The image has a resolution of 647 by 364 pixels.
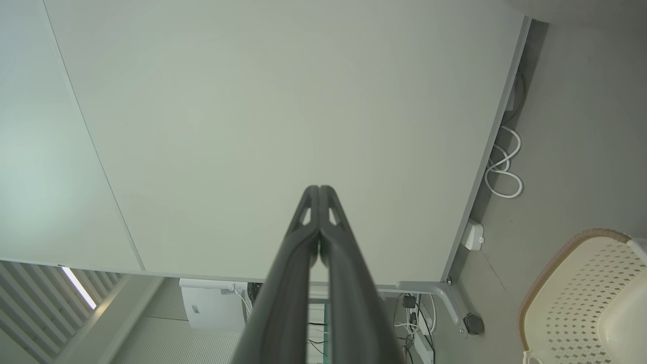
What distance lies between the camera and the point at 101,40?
58.2 cm

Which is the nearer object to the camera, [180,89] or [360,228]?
[180,89]

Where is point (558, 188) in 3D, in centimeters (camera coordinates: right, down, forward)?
(53.6, 2.1, 54.2)

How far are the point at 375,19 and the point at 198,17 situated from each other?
41.2 cm

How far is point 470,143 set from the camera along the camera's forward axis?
68.7 cm

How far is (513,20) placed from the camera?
54.5 cm

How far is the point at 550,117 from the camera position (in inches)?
22.26

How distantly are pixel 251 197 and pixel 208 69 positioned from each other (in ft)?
1.27

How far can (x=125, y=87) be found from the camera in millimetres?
637

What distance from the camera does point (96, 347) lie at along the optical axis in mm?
2031

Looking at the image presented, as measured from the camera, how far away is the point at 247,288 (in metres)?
1.02

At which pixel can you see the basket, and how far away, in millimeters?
(581,298), 405 millimeters

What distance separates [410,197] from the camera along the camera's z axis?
2.552ft

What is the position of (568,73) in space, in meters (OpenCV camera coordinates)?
(0.541, -0.234, 0.515)

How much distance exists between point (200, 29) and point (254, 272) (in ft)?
2.68

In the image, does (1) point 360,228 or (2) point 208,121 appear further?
(1) point 360,228

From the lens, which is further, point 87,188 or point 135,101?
point 87,188

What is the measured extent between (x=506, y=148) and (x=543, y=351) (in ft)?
1.69
